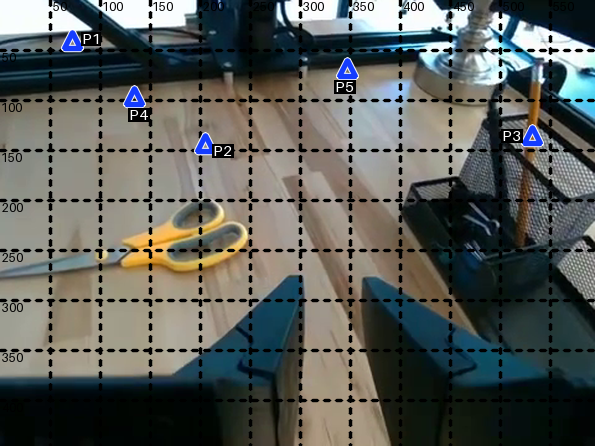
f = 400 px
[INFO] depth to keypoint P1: 56.6 cm
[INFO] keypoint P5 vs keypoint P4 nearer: keypoint P4
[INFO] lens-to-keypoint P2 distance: 44.4 cm
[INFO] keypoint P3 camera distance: 33.3 cm
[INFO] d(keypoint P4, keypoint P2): 13.4 cm
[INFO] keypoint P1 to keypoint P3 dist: 59.3 cm
